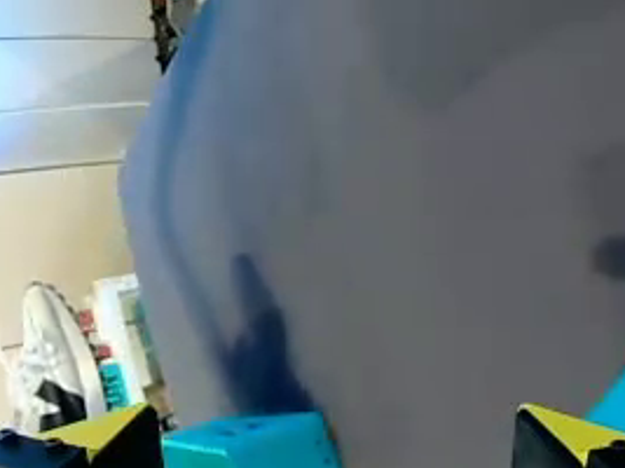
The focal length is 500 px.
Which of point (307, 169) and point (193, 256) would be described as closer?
point (307, 169)

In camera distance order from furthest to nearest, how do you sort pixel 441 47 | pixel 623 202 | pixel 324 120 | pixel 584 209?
pixel 324 120
pixel 441 47
pixel 584 209
pixel 623 202

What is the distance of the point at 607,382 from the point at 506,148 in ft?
0.635

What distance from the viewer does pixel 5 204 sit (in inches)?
79.96

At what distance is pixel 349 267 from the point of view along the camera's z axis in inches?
20.66

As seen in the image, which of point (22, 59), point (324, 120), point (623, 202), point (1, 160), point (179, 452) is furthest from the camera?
point (22, 59)

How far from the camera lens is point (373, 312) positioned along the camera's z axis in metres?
0.502

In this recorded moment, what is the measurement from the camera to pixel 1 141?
6.674 feet

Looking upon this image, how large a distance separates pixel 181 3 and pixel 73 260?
1.578m

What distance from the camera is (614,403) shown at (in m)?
0.229

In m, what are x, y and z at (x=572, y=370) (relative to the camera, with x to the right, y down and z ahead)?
(0.195, 0.105, 0.328)

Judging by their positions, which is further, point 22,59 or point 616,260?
point 22,59

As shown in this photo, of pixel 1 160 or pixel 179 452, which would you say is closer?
pixel 179 452

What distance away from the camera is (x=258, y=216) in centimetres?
66.2

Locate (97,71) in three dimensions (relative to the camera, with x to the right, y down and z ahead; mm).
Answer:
(-1215, -902, 2485)

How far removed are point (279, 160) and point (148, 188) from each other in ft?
1.754

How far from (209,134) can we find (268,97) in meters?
0.180

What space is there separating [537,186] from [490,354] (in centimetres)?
14.8

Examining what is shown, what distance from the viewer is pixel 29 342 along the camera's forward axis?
1.526 ft

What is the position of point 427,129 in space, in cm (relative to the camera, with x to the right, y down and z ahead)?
(9.9, -9.0, 41.5)

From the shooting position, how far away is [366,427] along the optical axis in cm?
53.7

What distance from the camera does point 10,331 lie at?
2002 mm

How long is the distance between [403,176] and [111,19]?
2786 millimetres
